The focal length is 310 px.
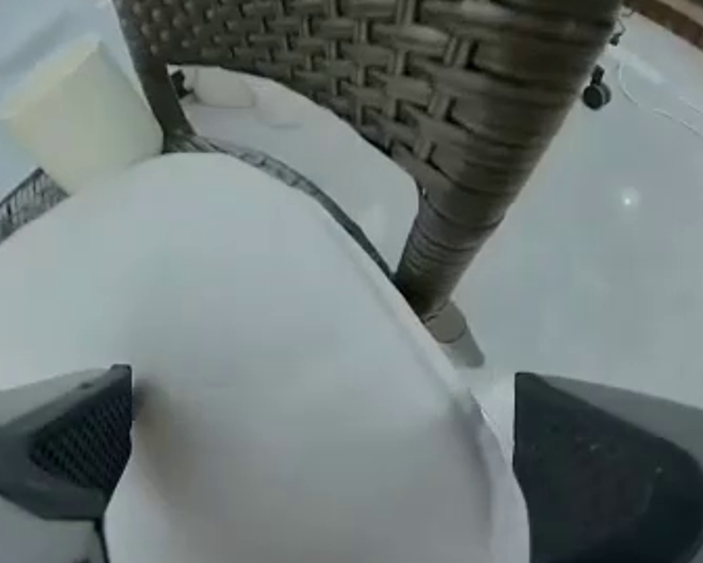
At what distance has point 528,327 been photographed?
20.08 inches

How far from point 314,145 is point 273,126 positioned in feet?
0.470

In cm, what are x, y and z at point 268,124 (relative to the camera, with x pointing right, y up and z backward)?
(-20.8, 40.1, -72.7)

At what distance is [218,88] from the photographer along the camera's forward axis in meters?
0.693

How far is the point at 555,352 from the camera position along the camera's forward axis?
19.34 inches

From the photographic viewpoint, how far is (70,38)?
0.346m

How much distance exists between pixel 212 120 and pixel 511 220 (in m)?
0.786

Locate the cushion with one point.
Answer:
(283,396)

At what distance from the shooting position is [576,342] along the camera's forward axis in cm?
49.1

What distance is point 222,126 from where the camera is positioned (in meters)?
0.737

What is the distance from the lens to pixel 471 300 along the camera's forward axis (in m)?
0.536

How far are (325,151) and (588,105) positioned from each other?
2.303 feet

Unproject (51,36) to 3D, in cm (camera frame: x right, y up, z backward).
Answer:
(-55.5, 43.7, -31.8)

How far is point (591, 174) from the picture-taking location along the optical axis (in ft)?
1.941
